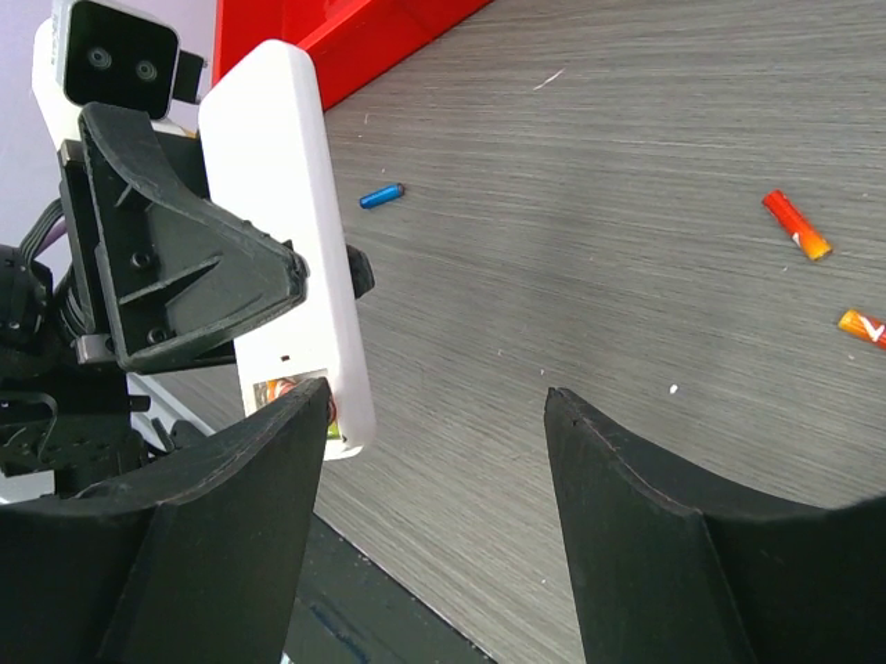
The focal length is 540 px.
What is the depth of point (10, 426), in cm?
27.1
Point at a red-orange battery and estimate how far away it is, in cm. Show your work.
Position in the image: (800, 231)
Endpoints: (768, 195), (823, 256)
Apparent size = √((823 − 768)² + (256 − 195)²) = 82 px
True size ≈ 4.2 cm
Depth = focal length × true size / apparent size = 540 × 4.2 / 82 = 27.7 cm
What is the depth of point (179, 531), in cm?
6.6
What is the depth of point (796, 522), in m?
0.044
